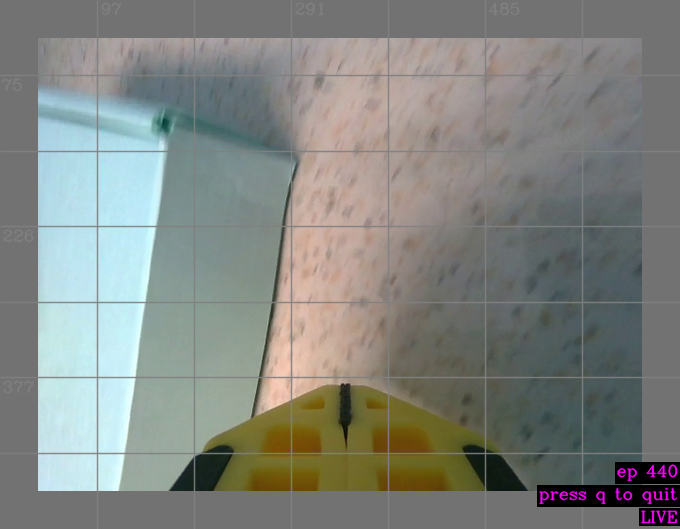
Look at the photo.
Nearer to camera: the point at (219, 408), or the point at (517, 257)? The point at (517, 257).
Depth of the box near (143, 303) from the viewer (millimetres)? 93 mm.
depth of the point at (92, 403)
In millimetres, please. 108 mm.
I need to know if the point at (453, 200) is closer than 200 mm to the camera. Yes.
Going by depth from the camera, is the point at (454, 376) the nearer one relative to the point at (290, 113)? Yes.
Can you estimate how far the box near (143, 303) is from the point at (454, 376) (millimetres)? 81 mm.
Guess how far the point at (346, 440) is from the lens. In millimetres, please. 64 mm.
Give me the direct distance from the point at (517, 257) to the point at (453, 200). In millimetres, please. 21 mm.
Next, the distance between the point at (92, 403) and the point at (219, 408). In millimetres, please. 37 mm.
